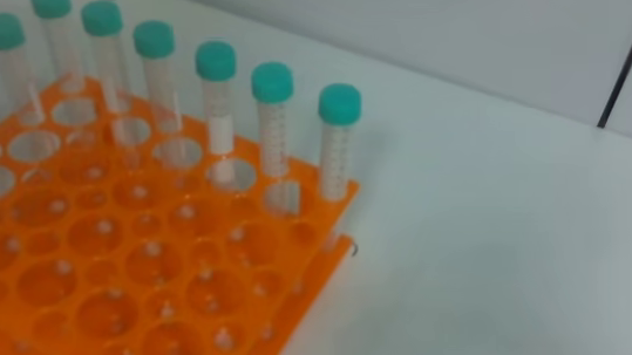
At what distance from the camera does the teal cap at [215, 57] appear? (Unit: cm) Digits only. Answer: 34.6
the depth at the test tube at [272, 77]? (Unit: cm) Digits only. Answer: 33.5
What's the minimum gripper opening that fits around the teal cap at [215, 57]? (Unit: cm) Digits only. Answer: 1.9
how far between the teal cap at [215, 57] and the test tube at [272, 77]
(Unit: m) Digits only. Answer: 0.033
